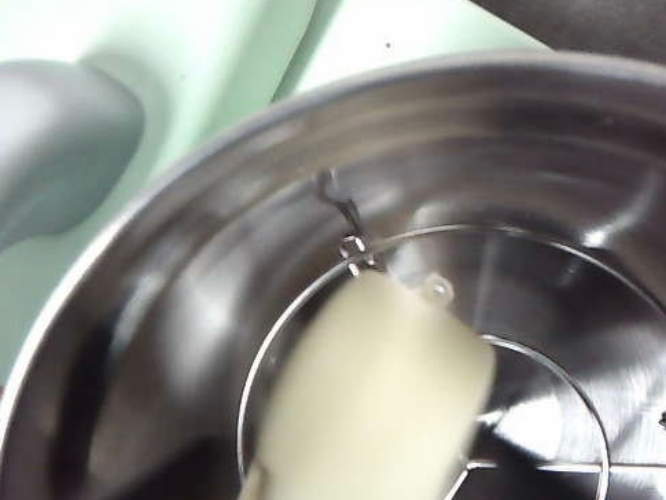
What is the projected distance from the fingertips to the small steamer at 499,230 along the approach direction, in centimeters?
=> 1.8 cm
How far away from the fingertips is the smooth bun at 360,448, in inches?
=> 0.8 in
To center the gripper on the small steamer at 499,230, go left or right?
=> Right
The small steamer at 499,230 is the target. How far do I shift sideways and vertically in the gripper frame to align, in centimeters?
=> Right by 2.9 cm, up by 4.1 cm
